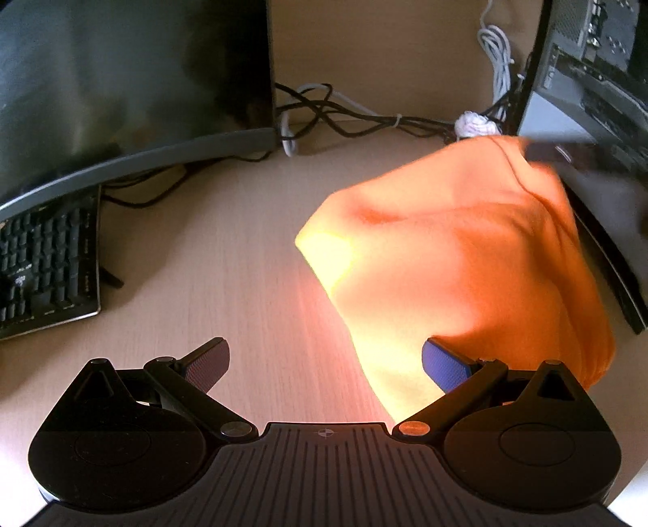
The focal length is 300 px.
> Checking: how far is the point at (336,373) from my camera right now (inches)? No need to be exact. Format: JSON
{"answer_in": 7}
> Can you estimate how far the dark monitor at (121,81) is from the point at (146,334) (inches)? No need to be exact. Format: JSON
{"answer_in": 7}
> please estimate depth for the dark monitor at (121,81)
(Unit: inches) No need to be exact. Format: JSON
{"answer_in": 5}
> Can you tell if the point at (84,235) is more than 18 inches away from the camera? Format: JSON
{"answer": false}
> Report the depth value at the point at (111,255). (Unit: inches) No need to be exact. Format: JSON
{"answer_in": 10}
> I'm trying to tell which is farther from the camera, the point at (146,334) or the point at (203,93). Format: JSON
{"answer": "point at (146,334)"}
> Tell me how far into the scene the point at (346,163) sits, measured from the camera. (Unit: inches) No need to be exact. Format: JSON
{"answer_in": 13}
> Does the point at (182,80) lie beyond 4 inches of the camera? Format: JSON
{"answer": true}
